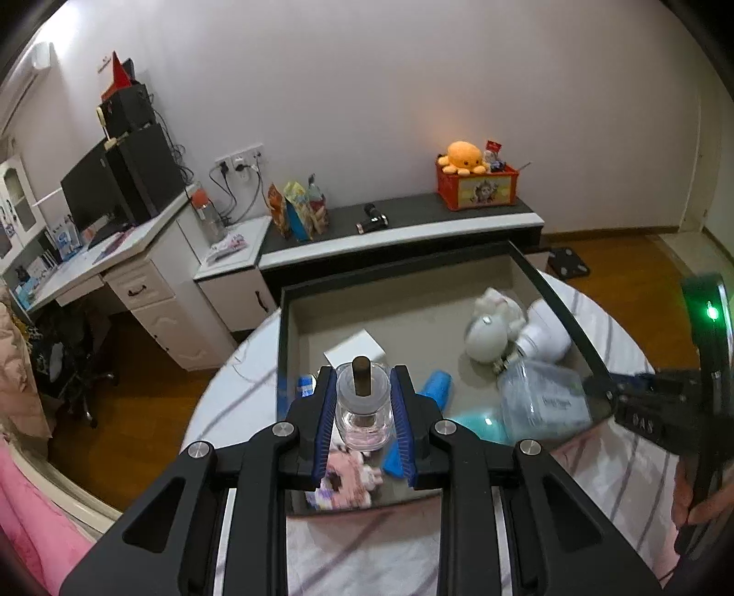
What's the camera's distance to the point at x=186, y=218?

101.8 cm

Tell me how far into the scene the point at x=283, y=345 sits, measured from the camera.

26.6 cm

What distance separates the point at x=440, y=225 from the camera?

103.0 cm

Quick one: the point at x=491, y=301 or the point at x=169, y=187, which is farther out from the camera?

the point at x=169, y=187

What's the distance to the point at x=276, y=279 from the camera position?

109.4 cm

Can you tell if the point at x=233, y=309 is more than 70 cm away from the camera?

yes

